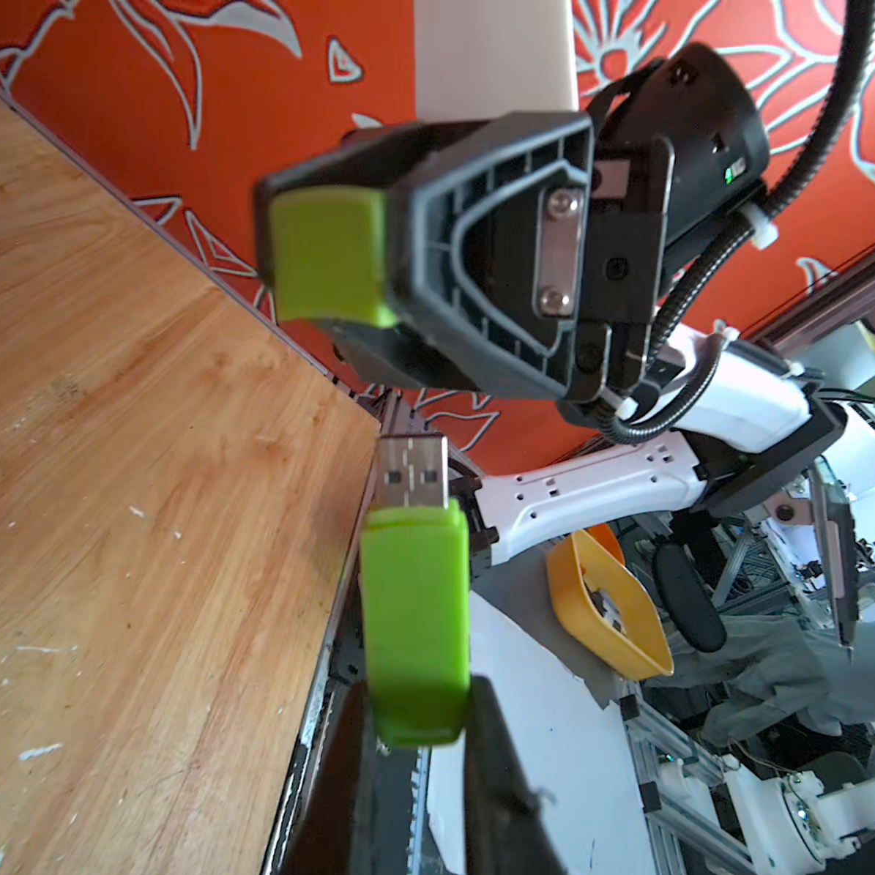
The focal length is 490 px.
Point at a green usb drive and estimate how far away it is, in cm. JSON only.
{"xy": [417, 623], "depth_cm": 8.8}
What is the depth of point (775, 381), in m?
0.37
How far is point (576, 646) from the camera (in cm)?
72.7
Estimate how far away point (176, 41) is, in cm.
52.6
